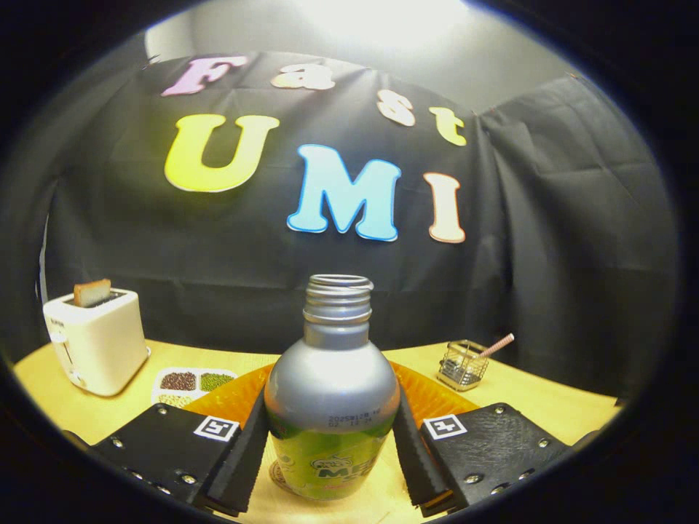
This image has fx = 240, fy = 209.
depth of the spot at pixel <327, 297>
Round it. Say it as you would aloud.

ten centimetres

From where the camera sits, does the spot at pixel <451, 303> lie nearer than the orange ribbed plate at pixel <435, 400>? Return a boolean.

false

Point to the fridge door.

no fridge door visible

Where in the image can you see the straw?

<499, 345>

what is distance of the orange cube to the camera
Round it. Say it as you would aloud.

not in view

